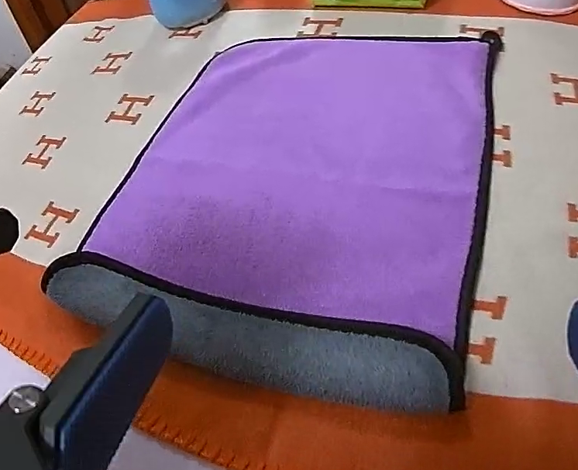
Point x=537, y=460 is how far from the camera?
20.6 cm
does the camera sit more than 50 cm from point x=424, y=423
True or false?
False
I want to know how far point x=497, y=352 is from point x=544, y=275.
6.0 cm
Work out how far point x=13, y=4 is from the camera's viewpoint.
118.4 cm
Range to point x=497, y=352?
24.8 cm
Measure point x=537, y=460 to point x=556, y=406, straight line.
3.3 cm
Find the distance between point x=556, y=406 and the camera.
21.9 cm
